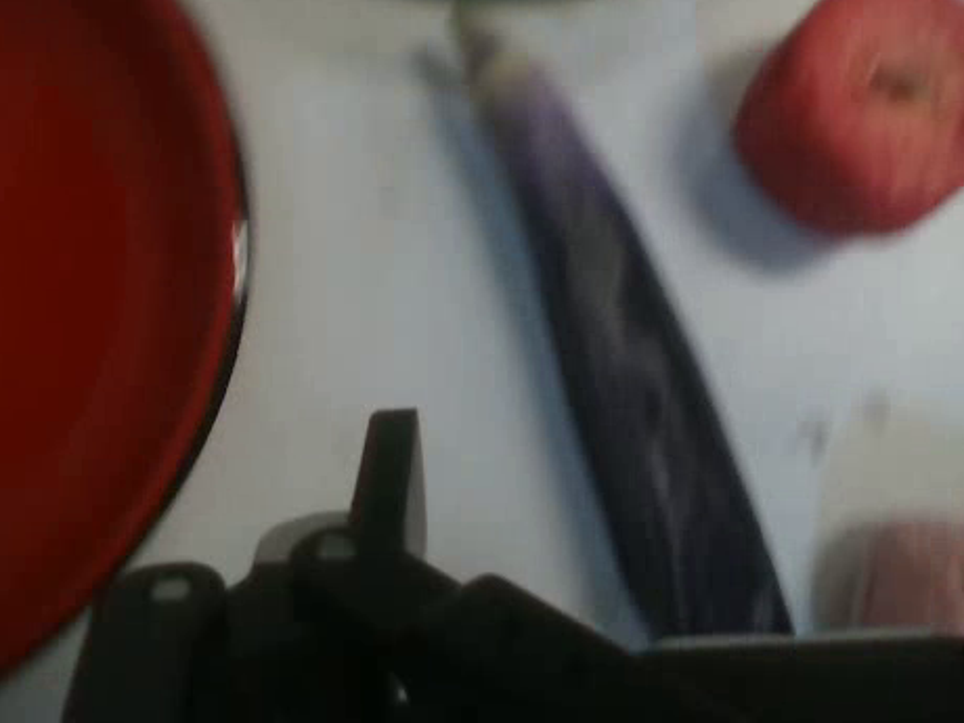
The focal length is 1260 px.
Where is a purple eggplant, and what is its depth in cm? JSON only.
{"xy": [696, 564], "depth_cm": 34.1}
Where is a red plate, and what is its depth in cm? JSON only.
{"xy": [15, 218], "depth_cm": 36.3}
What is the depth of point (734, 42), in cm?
40.2
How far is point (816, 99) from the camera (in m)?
0.341
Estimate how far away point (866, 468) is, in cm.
38.5
